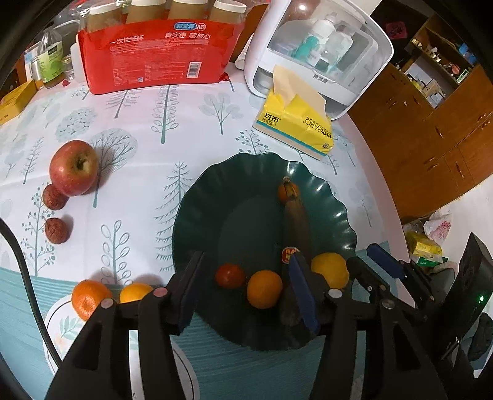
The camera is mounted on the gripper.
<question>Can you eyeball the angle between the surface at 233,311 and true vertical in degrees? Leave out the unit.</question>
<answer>67</answer>
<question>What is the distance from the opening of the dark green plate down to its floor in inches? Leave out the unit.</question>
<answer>0.8</answer>
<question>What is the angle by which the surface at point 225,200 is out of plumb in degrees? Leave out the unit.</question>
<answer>69</answer>
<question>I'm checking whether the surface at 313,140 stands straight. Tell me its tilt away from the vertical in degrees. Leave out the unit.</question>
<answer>6</answer>
